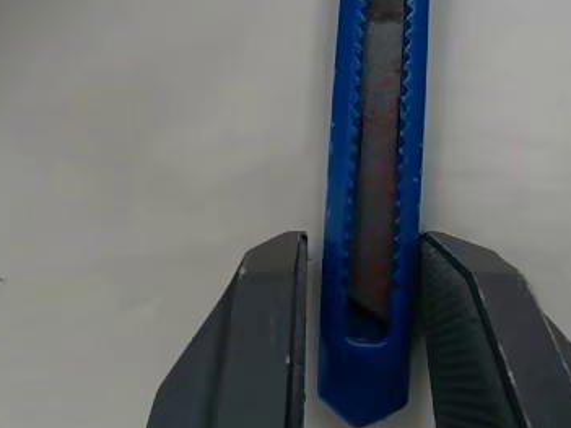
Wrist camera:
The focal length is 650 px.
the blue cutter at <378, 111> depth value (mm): 98
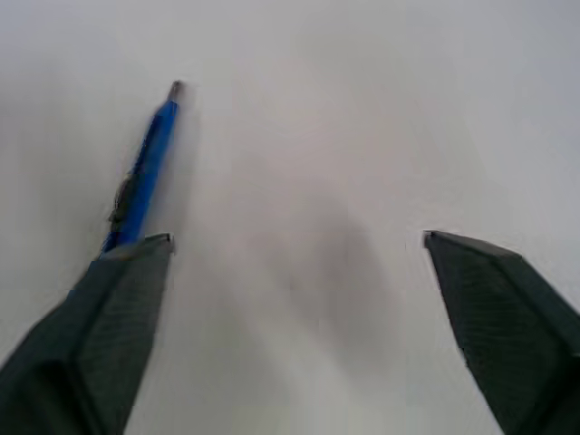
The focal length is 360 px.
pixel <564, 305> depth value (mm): 62
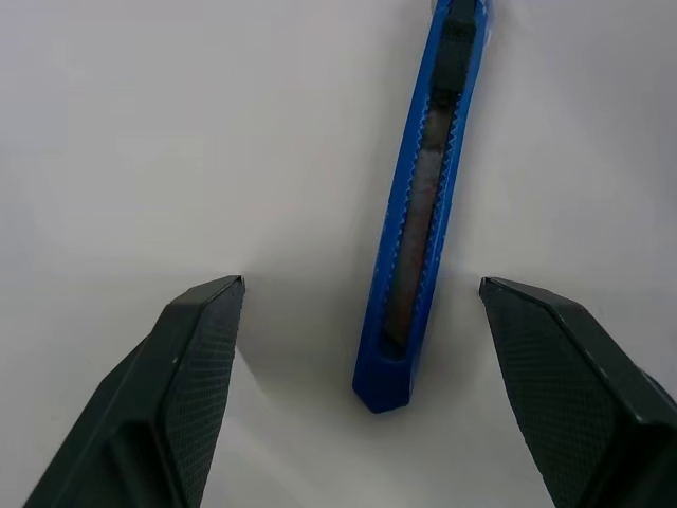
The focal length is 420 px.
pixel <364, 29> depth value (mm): 105
